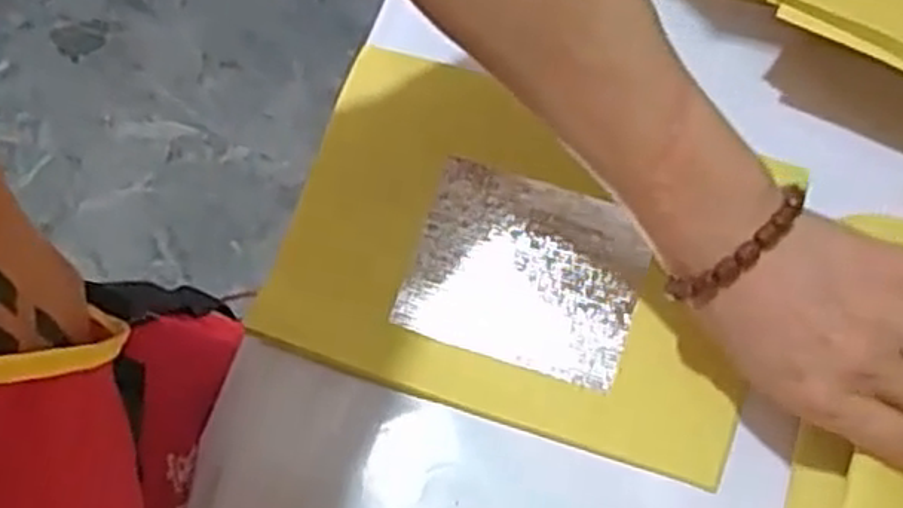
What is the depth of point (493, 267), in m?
0.452
